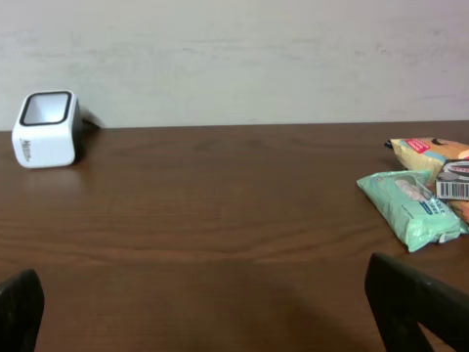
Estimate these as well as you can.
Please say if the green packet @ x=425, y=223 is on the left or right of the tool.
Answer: right
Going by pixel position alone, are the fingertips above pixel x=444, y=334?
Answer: yes
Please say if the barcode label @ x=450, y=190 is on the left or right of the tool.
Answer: right
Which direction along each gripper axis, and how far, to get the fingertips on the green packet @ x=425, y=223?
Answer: right by 23.3 cm, down by 10.7 cm and forward by 20.0 cm
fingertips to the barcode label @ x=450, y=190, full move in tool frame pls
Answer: right by 26.5 cm, down by 8.0 cm and forward by 22.1 cm
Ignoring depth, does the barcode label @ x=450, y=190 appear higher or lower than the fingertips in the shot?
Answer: higher
